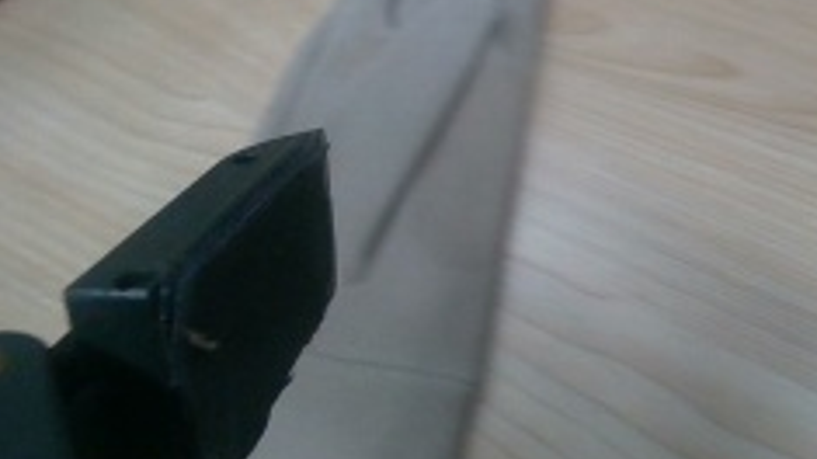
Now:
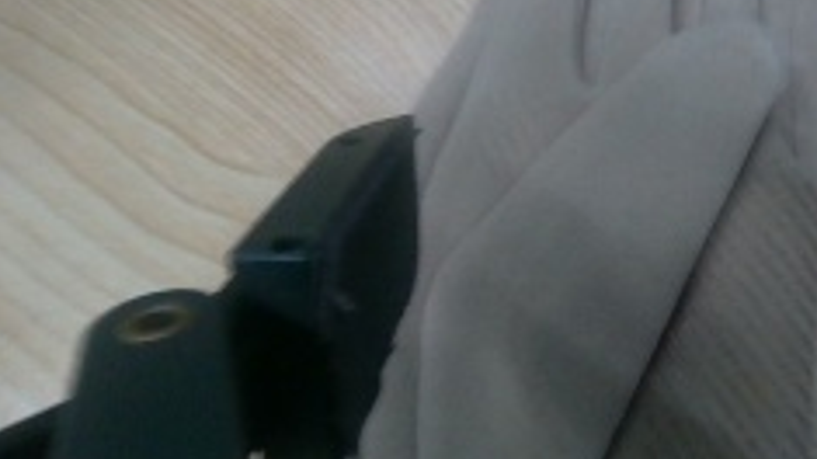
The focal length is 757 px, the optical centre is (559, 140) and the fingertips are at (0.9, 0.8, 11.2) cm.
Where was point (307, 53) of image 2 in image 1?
[233, 34]
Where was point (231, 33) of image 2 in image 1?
[184, 26]
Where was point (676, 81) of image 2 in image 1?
[436, 21]
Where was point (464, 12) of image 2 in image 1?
[328, 2]
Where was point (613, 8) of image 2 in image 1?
out of view
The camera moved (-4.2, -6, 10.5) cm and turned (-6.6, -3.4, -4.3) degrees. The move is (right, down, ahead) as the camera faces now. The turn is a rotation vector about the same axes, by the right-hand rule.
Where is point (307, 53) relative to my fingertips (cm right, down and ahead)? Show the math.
In image 1: (233, 34)
Lens distortion: small
With the camera's turn undone = (233, 34) rotated by (6.6, 3.4, 4.3) degrees = (290, -76)
Disparity in y = -76 - 53 = -129 px
Pixels from centre = -76 - 140 = -216 px
Depth = (focal length × move down - pixels from centre × move ahead) / disparity = (757 × (-6) - (-216) × 10.5) / (-129) = (-4542 - (-2268)) / (-129) = -2274 / (-129) = 17.6 cm
Right of the camera = (x - centre x) × depth / focal length = (307 - 559) × 17.6 / 757 = -5.9 cm
Down from the camera = (y - centre y) × depth / focal length = (53 - 140) × 17.6 / 757 = -2.0 cm
Offset = (right, down, depth) - fingertips = (-5.9, -2.0, 17.6) - (0.9, 0.8, 11.2) = (-6.8, -2.8, 6.4) cm
Is that point where the fingertips would close? no
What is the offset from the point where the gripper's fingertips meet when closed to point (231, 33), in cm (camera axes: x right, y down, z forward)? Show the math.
In image 1: (184, 26)
Lens distortion: small
With the camera's turn undone = (184, 26) rotated by (6.6, 3.4, 4.3) degrees = (242, -87)
Disparity in y = -87 - 33 = -120 px
Pixels from centre = -87 - 140 = -227 px
Depth = (focal length × move down - pixels from centre × move ahead) / disparity = (757 × (-6) - (-227) × 10.5) / (-120) = (-4542 - (-2383.5)) / (-120) = -2158.5 / (-120) = 18.0 cm
Right of the camera = (x - centre x) × depth / focal length = (231 - 559) × 18.0 / 757 = -7.8 cm
Down from the camera = (y - centre y) × depth / focal length = (33 - 140) × 18.0 / 757 = -2.5 cm
Offset = (right, down, depth) - fingertips = (-7.8, -2.5, 18.0) - (0.9, 0.8, 11.2) = (-8.7, -3.3, 6.8) cm
Is that point where the fingertips would close? no
